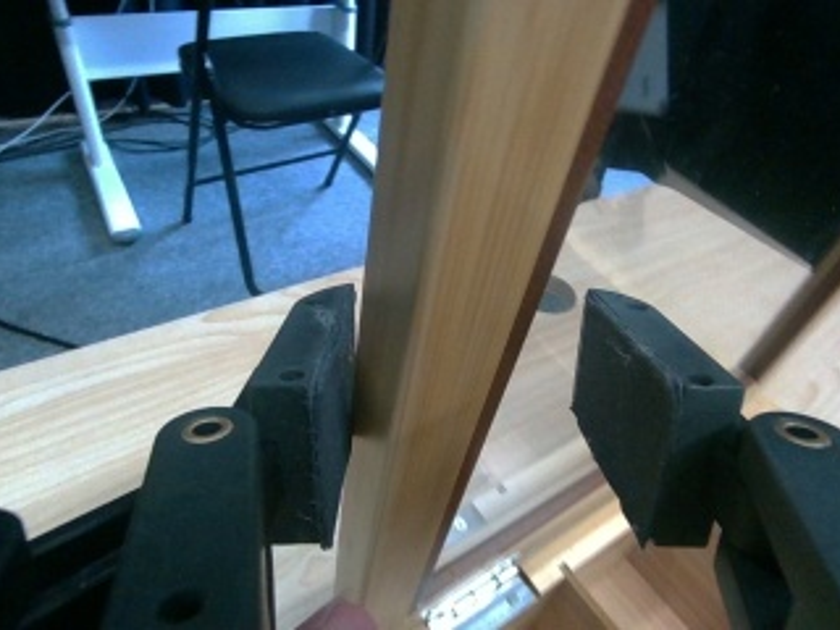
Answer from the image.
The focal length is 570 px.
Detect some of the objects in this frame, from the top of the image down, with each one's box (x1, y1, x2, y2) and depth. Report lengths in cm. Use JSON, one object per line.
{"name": "white metal desk frame", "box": [47, 0, 375, 242], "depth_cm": 136.5}
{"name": "black folding chair", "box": [178, 0, 383, 294], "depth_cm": 107.0}

